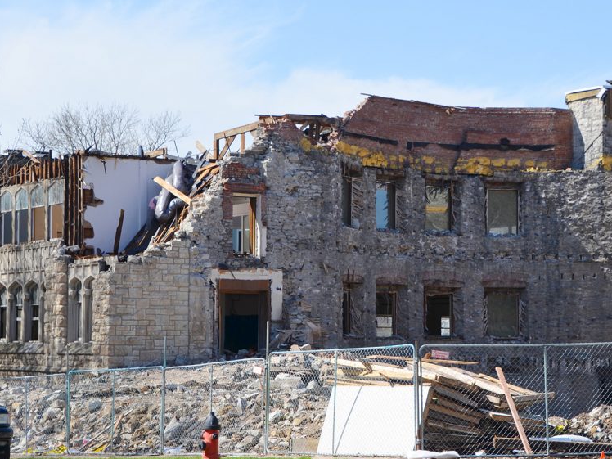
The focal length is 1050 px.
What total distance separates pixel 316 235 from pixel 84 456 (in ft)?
39.4

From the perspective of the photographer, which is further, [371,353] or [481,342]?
[481,342]

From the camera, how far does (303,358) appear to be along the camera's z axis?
24.4 metres

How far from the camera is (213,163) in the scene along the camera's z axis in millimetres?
29427

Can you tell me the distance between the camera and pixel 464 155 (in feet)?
107

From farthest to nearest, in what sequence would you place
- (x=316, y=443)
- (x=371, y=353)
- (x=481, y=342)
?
(x=481, y=342) → (x=371, y=353) → (x=316, y=443)

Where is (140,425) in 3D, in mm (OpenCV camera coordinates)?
(-3404, 4017, 21678)

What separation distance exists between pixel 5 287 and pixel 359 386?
791 inches

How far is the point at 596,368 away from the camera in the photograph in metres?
32.4

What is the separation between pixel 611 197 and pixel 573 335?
14.4ft

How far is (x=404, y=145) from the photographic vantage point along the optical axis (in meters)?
31.9

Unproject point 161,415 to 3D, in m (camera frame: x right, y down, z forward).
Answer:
(-2.53, 3.25, 18.48)

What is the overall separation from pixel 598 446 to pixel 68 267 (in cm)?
1776

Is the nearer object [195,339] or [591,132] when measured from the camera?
[195,339]

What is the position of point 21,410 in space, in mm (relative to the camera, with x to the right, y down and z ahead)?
(-7019, 4464, 25989)

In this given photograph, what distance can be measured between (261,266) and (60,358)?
680cm

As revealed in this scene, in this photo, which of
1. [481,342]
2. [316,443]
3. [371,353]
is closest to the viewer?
[316,443]

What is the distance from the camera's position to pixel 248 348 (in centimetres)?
2946

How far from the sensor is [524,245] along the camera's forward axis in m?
33.0

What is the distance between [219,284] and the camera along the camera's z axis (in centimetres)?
2821

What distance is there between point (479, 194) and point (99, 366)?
12.8 metres

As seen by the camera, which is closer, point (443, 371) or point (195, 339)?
point (443, 371)

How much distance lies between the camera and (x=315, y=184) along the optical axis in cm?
2932
